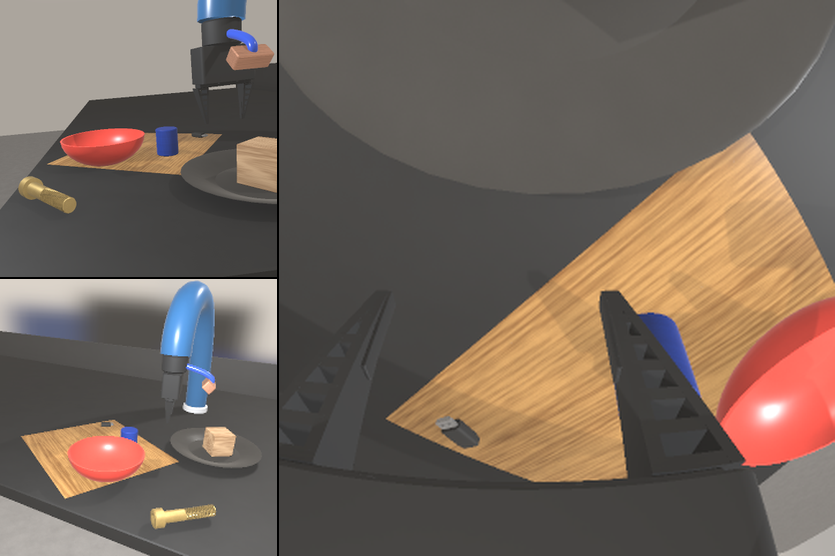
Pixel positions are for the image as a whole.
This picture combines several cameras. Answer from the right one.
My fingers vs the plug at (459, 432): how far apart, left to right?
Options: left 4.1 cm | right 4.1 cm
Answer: left 4.1 cm
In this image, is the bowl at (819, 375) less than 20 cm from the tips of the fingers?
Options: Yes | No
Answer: No
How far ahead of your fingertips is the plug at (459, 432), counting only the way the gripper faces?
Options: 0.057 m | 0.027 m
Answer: 0.057 m
